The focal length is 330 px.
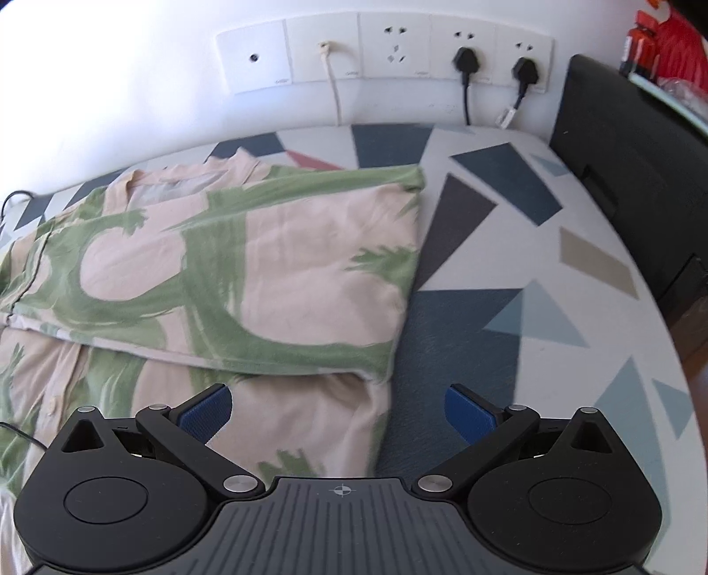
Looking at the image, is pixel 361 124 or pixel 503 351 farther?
pixel 361 124

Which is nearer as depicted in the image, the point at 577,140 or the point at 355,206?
the point at 355,206

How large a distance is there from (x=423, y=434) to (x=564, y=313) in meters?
0.145

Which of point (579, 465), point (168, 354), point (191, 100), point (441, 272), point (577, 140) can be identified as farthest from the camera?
point (191, 100)

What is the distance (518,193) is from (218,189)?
0.313 m

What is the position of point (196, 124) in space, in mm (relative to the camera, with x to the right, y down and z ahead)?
(-204, -265, 397)

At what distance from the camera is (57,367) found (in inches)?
7.87

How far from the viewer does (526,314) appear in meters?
0.212

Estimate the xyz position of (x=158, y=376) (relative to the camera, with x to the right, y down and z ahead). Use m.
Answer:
(-0.115, 0.044, 0.189)

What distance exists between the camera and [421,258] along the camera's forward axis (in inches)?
9.84

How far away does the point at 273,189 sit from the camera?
0.297 metres

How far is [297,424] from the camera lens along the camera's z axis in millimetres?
171

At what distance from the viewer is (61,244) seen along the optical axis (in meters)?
0.299

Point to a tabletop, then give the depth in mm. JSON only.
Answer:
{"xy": [553, 274], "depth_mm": 231}

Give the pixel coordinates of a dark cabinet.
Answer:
(629, 146)

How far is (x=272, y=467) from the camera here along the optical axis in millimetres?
160

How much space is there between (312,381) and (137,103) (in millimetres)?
469

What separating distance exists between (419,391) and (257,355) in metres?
0.098

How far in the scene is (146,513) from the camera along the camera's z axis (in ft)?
0.144
